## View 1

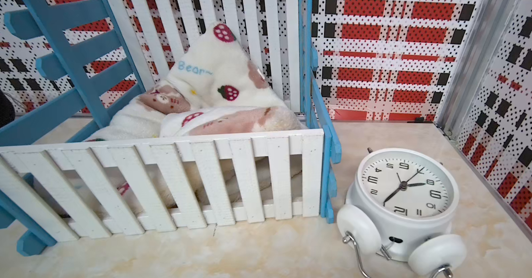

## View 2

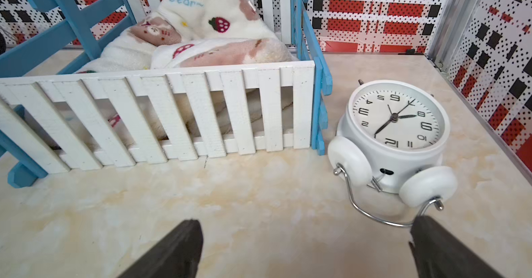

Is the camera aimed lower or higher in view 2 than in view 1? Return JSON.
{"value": "lower"}
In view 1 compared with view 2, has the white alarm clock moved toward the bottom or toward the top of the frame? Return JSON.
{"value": "toward the bottom"}
